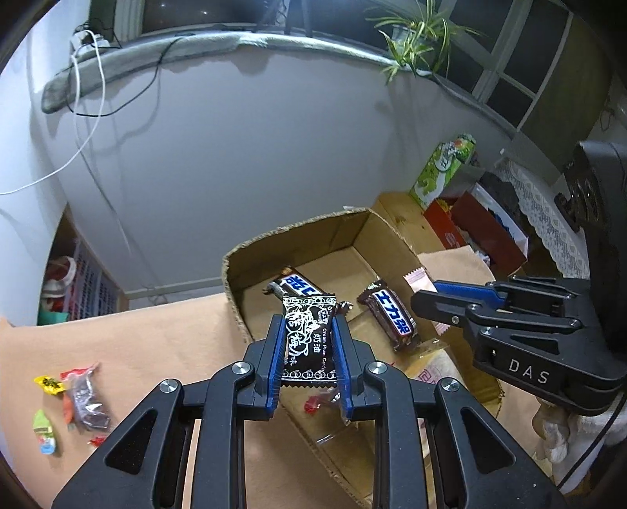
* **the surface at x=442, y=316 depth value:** 0.124 m
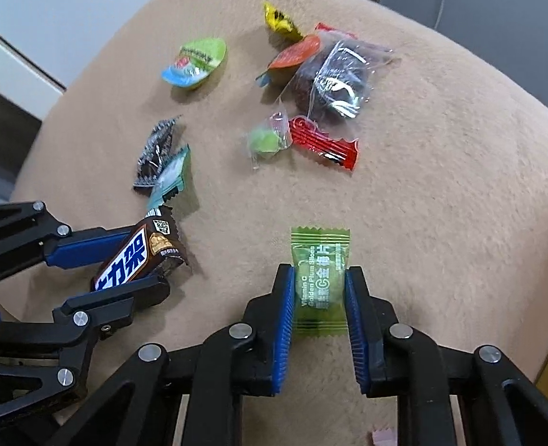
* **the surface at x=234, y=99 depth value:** 0.172 m
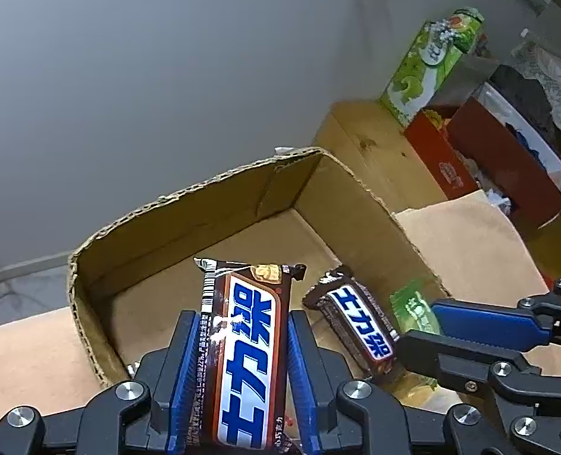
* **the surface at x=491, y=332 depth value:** 0.135 m
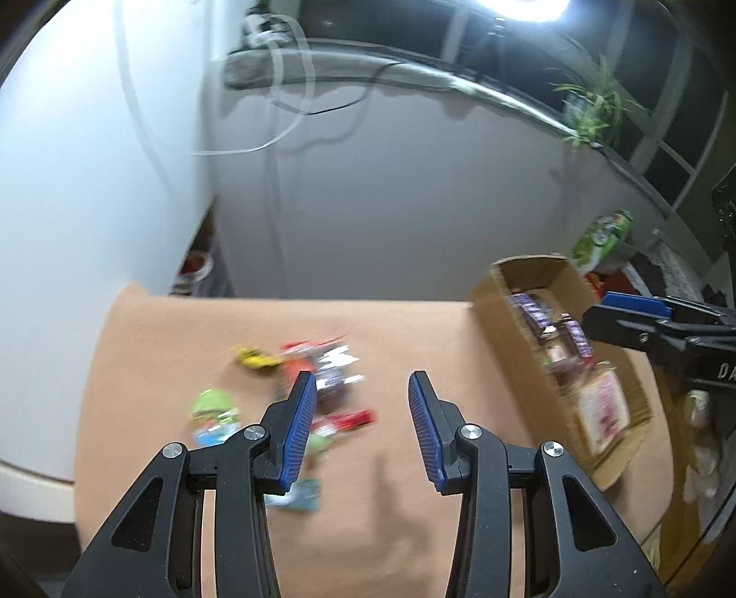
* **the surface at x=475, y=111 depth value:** 0.447 m
